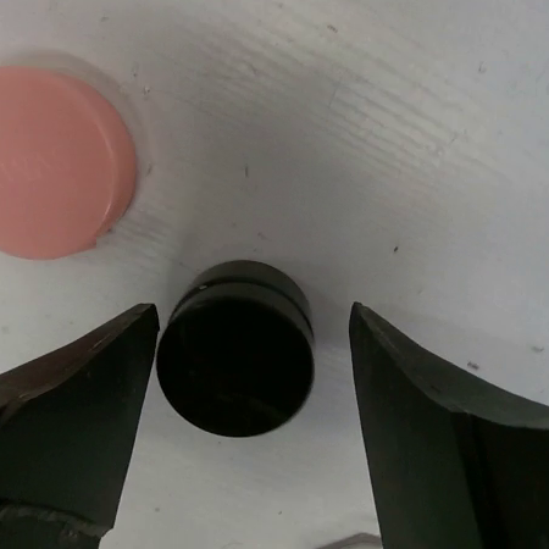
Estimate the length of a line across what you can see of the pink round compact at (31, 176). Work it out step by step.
Real size ≈ 5.5 cm
Edges: (22, 257), (45, 69)
Size in the image = √((45 - 22)² + (257 - 69)²) = 189 px
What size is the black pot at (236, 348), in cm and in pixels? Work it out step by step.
Real size ≈ 5.3 cm
Edges: (234, 261), (234, 436)
Size in the image = 436 - 261 = 175 px
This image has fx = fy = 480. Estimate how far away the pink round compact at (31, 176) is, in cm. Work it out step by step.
Depth = focal length × real size / size in the image = 480 × 5.5 / 189 = 14.0 cm
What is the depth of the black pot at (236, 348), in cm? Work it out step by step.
Depth = focal length × real size / size in the image = 480 × 5.3 / 175 = 14.5 cm
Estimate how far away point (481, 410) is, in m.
0.072
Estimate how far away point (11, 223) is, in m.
0.141
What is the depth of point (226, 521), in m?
0.191
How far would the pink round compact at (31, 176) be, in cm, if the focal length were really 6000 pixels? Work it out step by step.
Depth = focal length × real size / size in the image = 6000 × 5.5 / 189 = 174.6 cm
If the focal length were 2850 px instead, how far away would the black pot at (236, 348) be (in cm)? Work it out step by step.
Depth = focal length × real size / size in the image = 2850 × 5.3 / 175 = 86.3 cm
